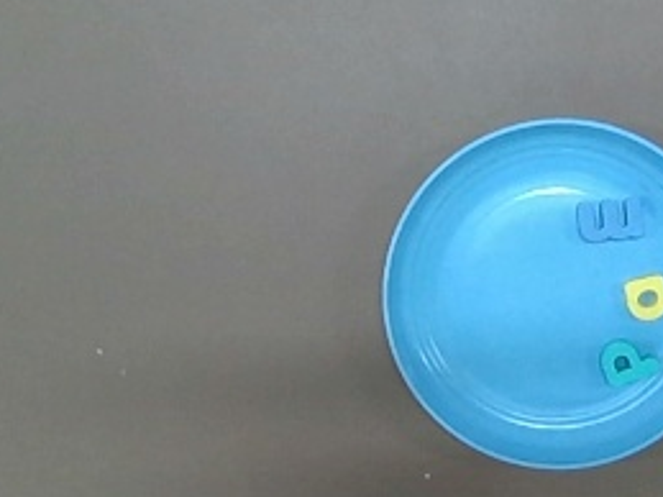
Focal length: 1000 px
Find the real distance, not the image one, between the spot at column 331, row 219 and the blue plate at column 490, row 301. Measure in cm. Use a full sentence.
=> The actual distance between the spot at column 331, row 219 and the blue plate at column 490, row 301 is close to 10 cm.
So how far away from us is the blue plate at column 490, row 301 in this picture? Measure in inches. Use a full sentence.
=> The blue plate at column 490, row 301 has a depth from the camera of 22 in.
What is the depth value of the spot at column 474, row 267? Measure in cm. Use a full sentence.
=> The depth of the spot at column 474, row 267 is 56 cm.
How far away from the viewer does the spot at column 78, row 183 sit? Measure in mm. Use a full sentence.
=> In camera coordinates, the spot at column 78, row 183 has a depth of 597 mm.
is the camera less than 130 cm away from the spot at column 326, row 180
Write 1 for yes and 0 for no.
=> 1
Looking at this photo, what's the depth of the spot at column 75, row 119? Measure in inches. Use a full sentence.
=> The distance between the lens and the spot at column 75, row 119 is 23 in.
